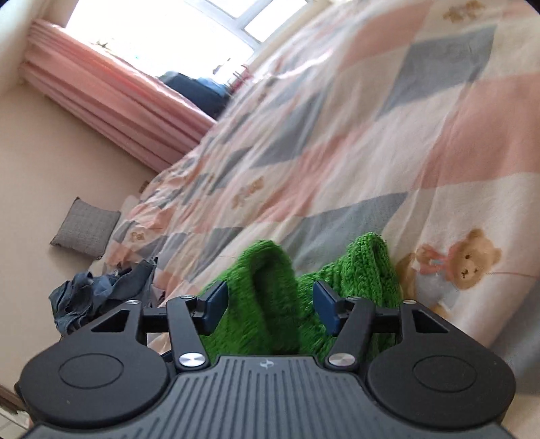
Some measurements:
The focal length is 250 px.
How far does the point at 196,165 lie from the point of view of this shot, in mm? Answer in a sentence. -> In camera coordinates, the point at 196,165 has a depth of 979 millimetres.
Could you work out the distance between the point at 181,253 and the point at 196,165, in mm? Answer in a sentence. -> The distance separating the point at 181,253 and the point at 196,165 is roughly 502 millimetres.
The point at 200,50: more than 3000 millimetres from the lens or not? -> No.
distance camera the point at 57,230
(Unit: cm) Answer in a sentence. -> The z-distance from the camera to the point at 57,230 is 124.8 centimetres.
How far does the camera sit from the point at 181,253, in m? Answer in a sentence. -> In camera coordinates, the point at 181,253 has a depth of 0.601 metres.
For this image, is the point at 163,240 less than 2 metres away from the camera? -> Yes.
